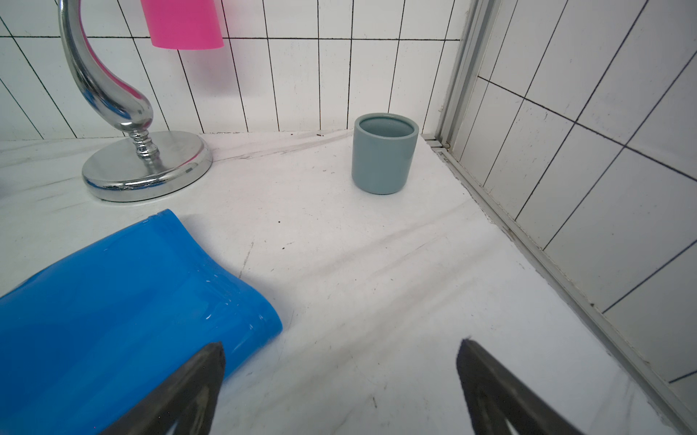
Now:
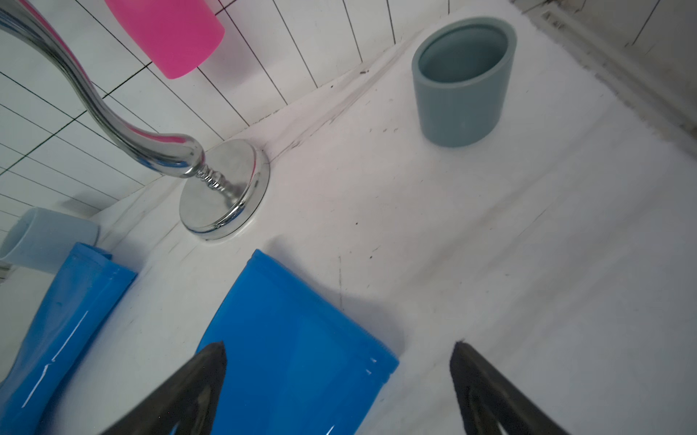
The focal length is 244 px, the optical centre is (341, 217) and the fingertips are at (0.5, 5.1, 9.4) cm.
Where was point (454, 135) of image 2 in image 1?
[372, 182]
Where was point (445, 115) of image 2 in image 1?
[370, 161]
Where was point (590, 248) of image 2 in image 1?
[449, 273]
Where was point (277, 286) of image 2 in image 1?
[174, 245]
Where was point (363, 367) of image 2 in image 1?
[246, 322]
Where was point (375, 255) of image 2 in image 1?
[287, 247]
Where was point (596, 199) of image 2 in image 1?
[455, 245]
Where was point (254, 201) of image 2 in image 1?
[180, 182]
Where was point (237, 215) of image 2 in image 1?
[155, 186]
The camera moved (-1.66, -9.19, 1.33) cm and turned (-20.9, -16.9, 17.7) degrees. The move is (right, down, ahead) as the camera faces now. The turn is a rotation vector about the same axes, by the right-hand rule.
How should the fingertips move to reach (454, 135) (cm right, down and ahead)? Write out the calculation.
Match in image 1: (372, 182)
Lens distortion: small
With the camera's turn undone = (372, 182) rotated by (20.9, 16.9, -17.7) degrees = (429, 51)
Disparity in y = 51 - 135 = -84 px
Pixels from centre = 51 - 217 = -166 px
Depth = (focal length · move down - pixels from centre · move ahead) / disparity = (244 · (-9.19) - (-166) · 1.33) / (-84) = (-2242.36 - (-220.78)) / (-84) = -2021.58 / (-84) = 24.1 cm
Right of the camera ≈ 11.1 cm
Down from the camera ≈ -7.5 cm
From the fingertips = (right, down, depth) - fingertips = (11.1, -7.5, 24.1) - (0.5, 5.1, 9.4) = (10.6, -12.6, 14.7) cm
Would closing now pinch that exact spot? no
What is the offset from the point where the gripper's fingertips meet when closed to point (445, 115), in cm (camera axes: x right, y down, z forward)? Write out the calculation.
Match in image 1: (370, 161)
Lens distortion: small
With the camera's turn undone = (370, 161) rotated by (20.9, 16.9, -17.7) degrees = (420, 23)
Disparity in y = 23 - 115 = -92 px
Pixels from centre = 23 - 217 = -194 px
Depth = (focal length · move down - pixels from centre · move ahead) / disparity = (244 · (-9.19) - (-194) · 1.33) / (-92) = (-2242.36 - (-258.02)) / (-92) = -1984.34 / (-92) = 21.6 cm
Right of the camera ≈ 9.2 cm
Down from the camera ≈ -8.4 cm
From the fingertips = (right, down, depth) - fingertips = (9.2, -8.4, 21.6) - (0.5, 5.1, 9.4) = (8.7, -13.5, 12.2) cm
Would closing now pinch that exact spot? no
